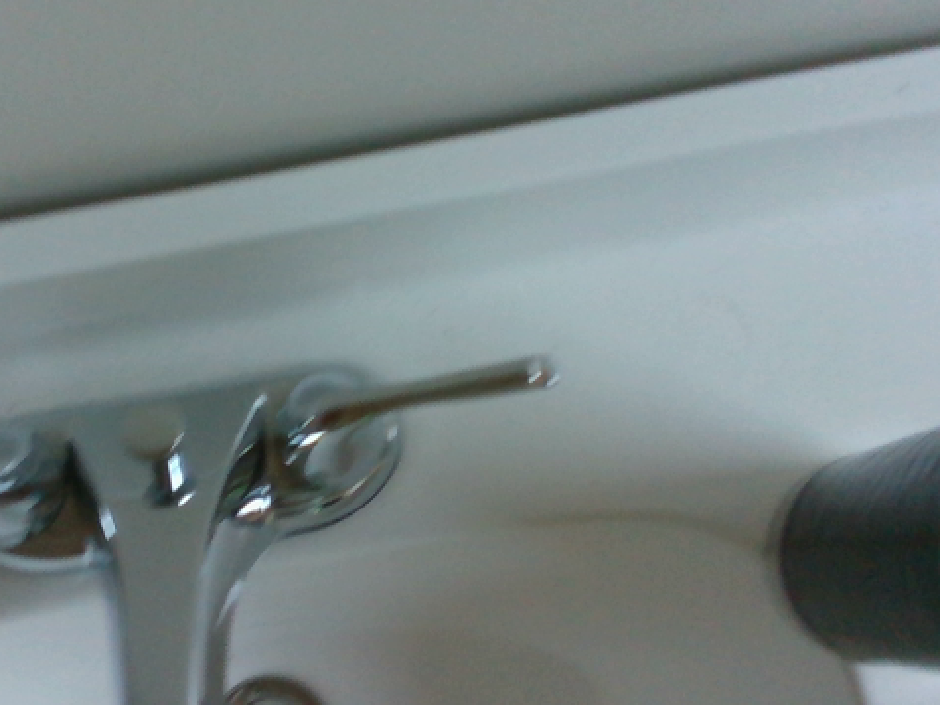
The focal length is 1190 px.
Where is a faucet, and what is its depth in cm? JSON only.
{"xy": [170, 528], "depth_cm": 34.3}
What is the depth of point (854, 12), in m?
0.330
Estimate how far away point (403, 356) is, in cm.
39.1
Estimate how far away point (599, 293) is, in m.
0.392
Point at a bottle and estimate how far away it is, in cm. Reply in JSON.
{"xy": [885, 544], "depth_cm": 29.2}
